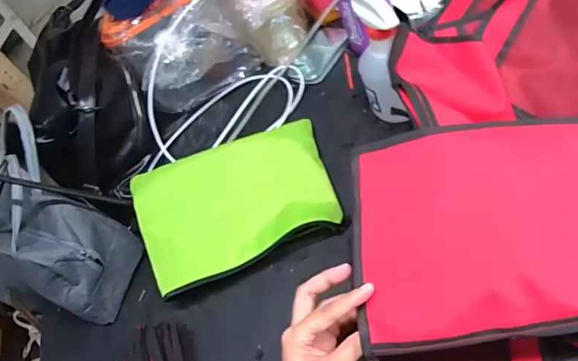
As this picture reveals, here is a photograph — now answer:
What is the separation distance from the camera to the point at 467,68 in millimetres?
483

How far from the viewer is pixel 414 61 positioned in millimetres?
514

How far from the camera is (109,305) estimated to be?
0.604 metres

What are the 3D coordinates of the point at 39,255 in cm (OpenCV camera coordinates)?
(-33.2, 7.2, 52.1)

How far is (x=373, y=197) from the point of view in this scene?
0.396 metres

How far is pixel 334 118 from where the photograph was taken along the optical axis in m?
0.651

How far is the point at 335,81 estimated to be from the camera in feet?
2.255

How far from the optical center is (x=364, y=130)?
61.1 cm

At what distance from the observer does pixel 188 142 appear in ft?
2.448

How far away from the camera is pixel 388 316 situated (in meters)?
0.358
